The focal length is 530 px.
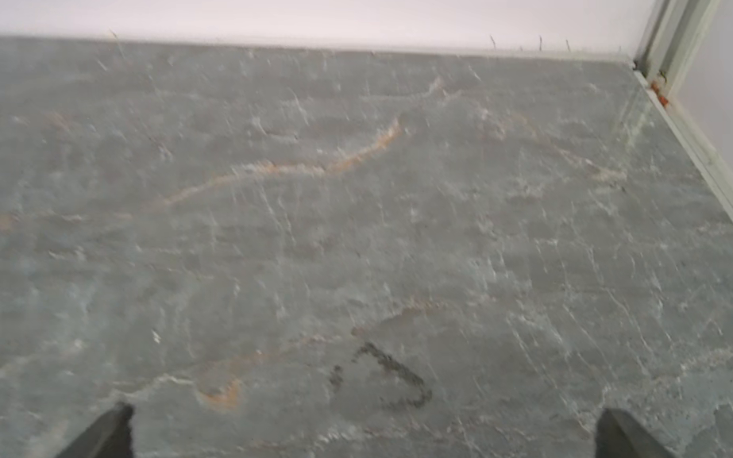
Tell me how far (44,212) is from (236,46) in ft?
0.70

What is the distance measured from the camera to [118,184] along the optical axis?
34.9cm

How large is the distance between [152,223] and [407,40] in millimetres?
283

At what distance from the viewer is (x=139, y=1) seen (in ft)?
1.53

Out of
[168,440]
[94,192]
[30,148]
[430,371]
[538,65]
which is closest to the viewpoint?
[168,440]

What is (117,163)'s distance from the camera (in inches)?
14.17

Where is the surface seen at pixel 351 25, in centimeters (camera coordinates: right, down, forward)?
(-1.4, -18.2, 48.1)

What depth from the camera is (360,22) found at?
18.92 inches

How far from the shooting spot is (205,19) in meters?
0.48

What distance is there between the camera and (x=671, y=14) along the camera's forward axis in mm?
466

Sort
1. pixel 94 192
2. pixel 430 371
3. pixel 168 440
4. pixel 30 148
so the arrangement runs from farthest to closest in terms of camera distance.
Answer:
pixel 30 148, pixel 94 192, pixel 430 371, pixel 168 440

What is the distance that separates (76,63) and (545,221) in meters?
0.39

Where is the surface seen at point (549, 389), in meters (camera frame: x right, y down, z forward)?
(0.088, 0.070, 0.275)

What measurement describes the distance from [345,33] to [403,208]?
0.699 ft

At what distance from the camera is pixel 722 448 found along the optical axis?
0.859 ft

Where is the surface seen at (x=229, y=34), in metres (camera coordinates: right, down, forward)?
(-0.128, -0.171, 0.475)

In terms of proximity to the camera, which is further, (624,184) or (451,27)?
(451,27)

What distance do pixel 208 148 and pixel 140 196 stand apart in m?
0.06

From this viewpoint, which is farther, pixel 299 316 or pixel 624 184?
pixel 624 184

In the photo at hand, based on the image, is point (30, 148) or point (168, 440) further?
point (30, 148)

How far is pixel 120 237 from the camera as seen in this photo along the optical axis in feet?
1.05

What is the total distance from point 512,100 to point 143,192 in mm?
285

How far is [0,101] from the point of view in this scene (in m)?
0.40
